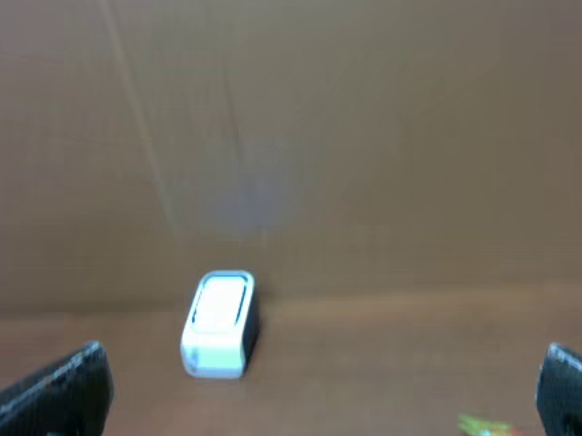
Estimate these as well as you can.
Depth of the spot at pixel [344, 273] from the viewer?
It's roughly 73.5 cm from the lens.
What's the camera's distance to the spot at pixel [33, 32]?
I'd say 61.4 cm.
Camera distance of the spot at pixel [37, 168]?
Approximately 72.2 cm.
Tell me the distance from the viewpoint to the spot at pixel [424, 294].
That's 70.6 cm.
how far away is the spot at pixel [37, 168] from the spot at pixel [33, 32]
I get 21.1 cm.
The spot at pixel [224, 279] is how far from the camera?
Somewhere near 69.5 cm.
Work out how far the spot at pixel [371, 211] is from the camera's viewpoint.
That's 67.2 cm.
